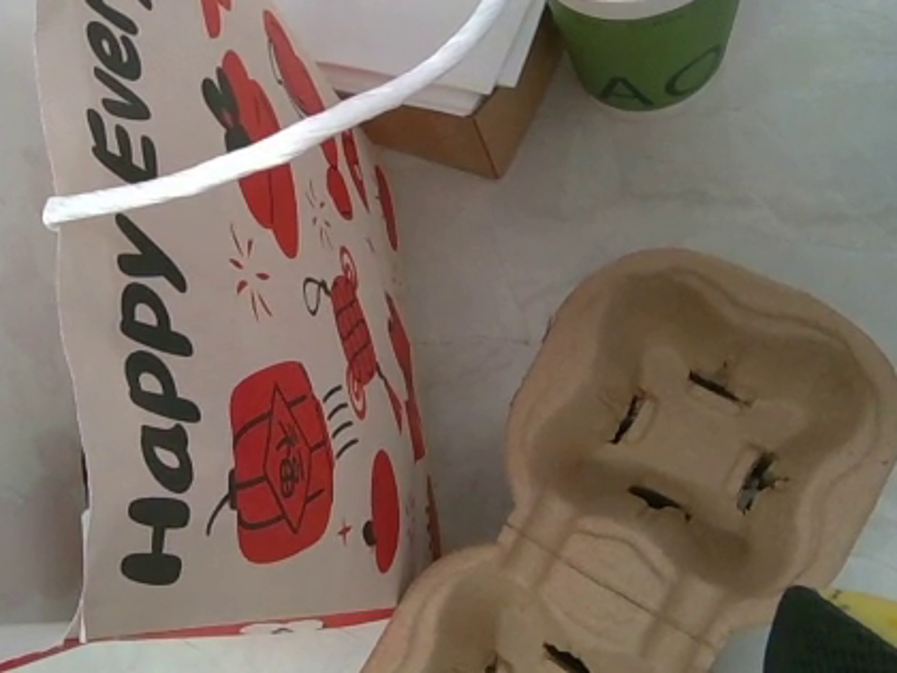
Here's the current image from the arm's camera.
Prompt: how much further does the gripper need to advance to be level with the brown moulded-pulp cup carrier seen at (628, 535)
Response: Roughly 13.3 cm

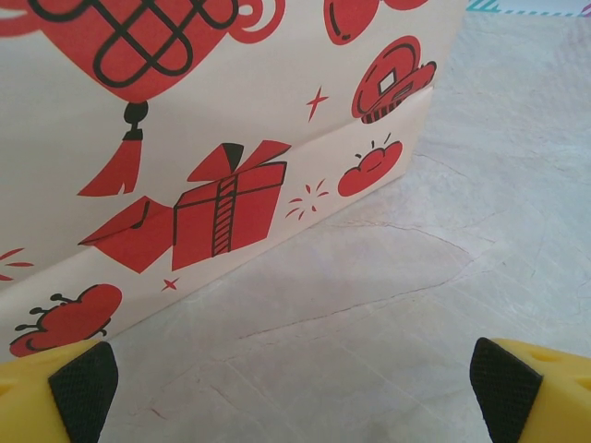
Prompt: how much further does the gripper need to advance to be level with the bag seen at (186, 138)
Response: Roughly 3.1 cm

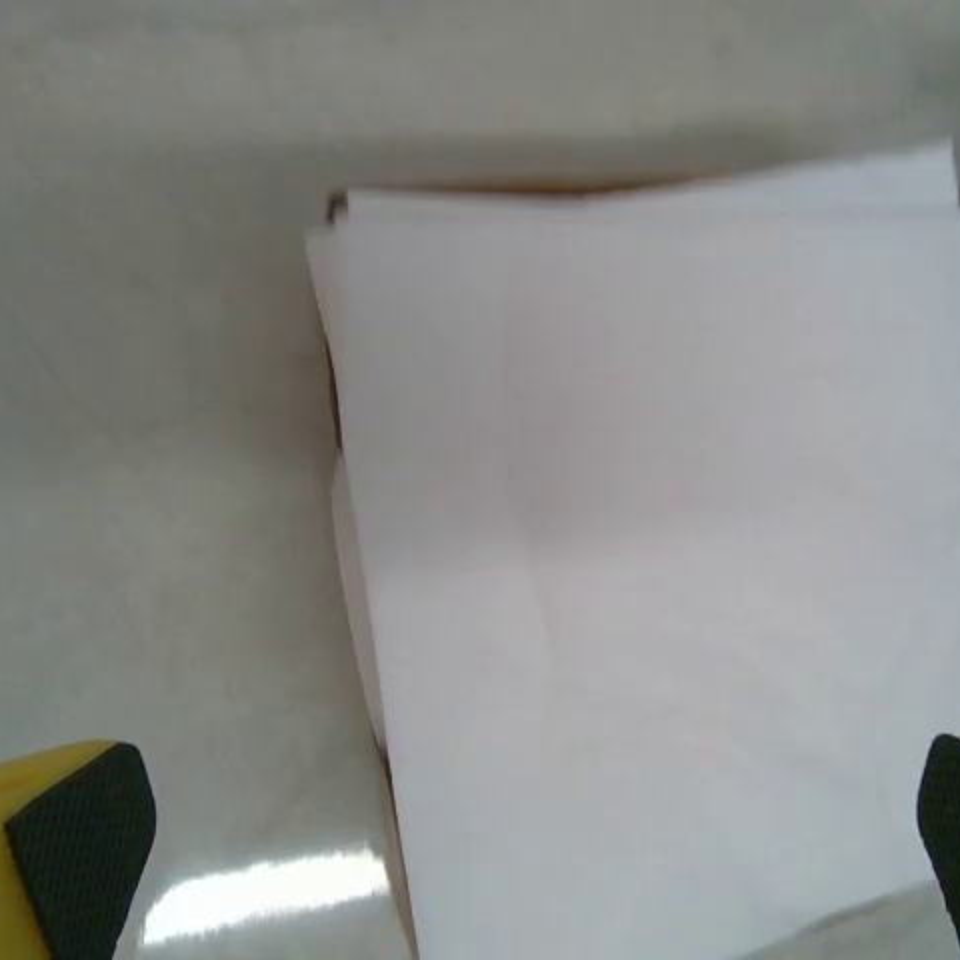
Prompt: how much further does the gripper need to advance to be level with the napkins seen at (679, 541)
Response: Roughly 11.3 cm

